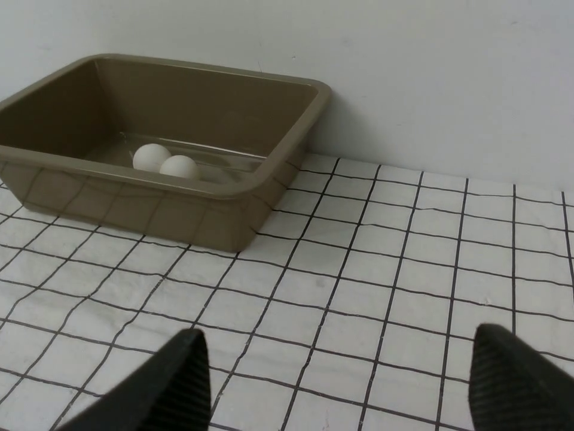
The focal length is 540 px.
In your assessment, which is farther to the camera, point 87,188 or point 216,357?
point 87,188

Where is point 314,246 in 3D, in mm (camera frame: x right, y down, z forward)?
(26, 30, 524)

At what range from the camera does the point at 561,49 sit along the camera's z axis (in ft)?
1.66

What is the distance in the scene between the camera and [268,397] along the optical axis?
0.38m

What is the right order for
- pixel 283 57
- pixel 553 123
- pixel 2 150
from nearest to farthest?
pixel 2 150, pixel 553 123, pixel 283 57

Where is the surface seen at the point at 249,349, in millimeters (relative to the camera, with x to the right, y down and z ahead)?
(-29, 103, 419)

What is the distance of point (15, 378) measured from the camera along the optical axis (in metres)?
0.41

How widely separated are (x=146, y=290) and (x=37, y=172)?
0.491ft

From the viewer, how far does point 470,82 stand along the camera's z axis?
553 mm

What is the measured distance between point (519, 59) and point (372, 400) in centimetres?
36.0

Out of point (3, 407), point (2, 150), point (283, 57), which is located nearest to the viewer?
point (3, 407)

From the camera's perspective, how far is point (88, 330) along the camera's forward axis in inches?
17.33

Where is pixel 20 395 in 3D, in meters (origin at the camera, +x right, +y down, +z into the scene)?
(-0.187, 0.127, 0.393)

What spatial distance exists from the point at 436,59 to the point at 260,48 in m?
0.19

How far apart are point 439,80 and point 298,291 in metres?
0.27

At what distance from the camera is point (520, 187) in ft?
1.96

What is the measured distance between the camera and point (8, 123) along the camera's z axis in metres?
0.56

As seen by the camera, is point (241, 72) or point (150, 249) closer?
point (150, 249)

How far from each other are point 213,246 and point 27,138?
0.757ft

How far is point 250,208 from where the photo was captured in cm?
48.7

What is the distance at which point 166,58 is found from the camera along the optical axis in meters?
0.65

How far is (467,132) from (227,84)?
10.70 inches

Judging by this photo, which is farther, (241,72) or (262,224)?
(241,72)
